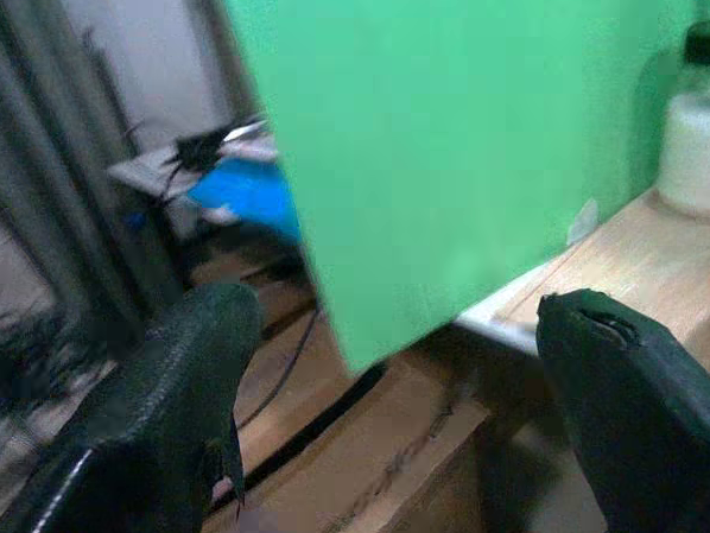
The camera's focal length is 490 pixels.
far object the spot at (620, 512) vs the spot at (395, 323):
the spot at (395, 323)
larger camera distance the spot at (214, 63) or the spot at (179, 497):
the spot at (214, 63)
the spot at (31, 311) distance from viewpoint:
865 millimeters
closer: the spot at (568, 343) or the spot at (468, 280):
the spot at (568, 343)
